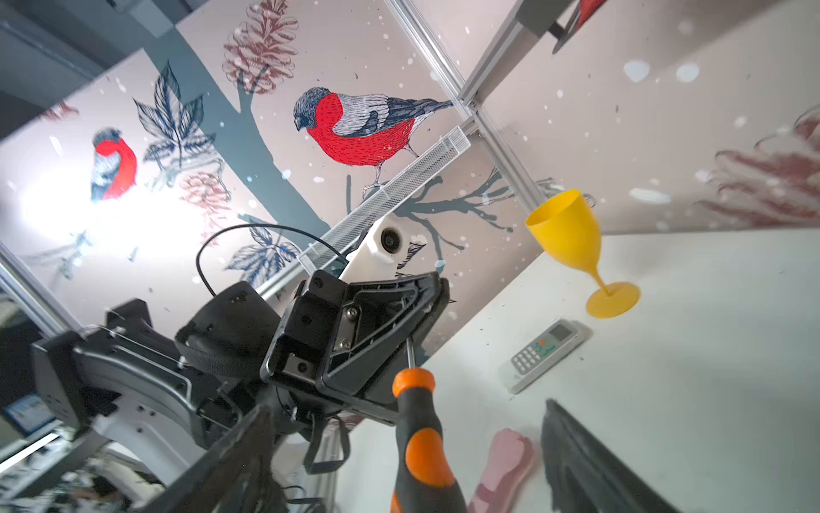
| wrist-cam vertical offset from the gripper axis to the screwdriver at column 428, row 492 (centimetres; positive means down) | +1.8 |
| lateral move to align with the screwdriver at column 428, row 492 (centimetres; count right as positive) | +0.7 |
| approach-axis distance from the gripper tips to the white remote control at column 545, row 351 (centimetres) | 25.4 |
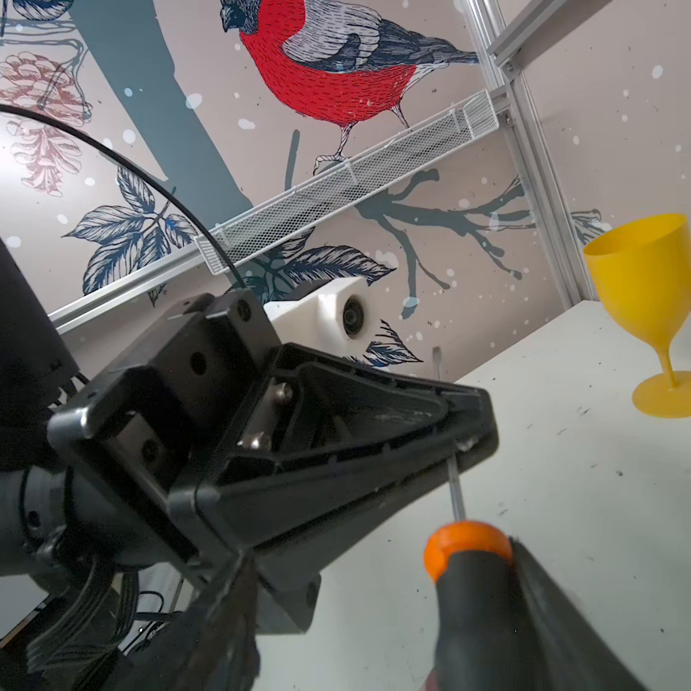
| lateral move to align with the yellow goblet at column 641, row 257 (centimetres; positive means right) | +22.0 |
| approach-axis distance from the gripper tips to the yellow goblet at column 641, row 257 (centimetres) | 25.2 |
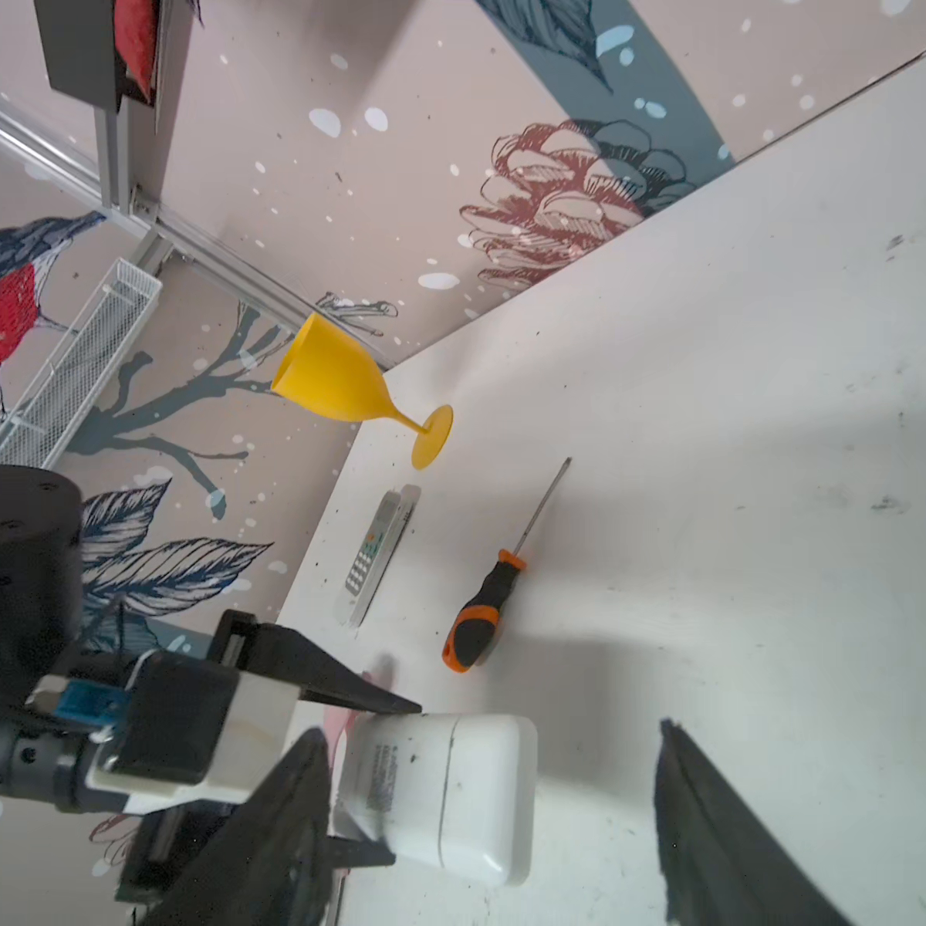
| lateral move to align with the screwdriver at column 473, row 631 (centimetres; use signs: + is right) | -1.0 |
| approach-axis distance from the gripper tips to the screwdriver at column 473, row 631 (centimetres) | 18.9 |
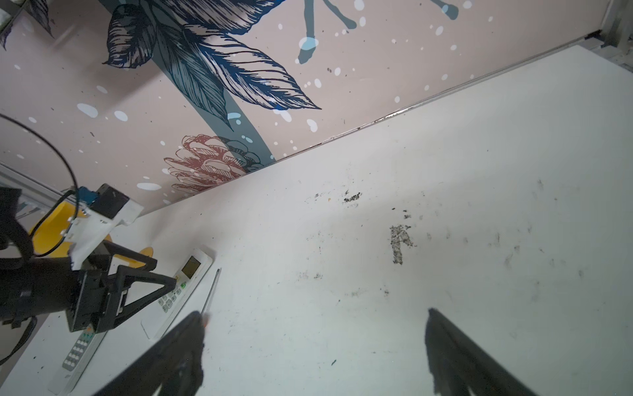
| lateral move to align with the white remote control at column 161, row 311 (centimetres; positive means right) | -25.1 |
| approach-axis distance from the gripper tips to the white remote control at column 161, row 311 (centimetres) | 18.7 |
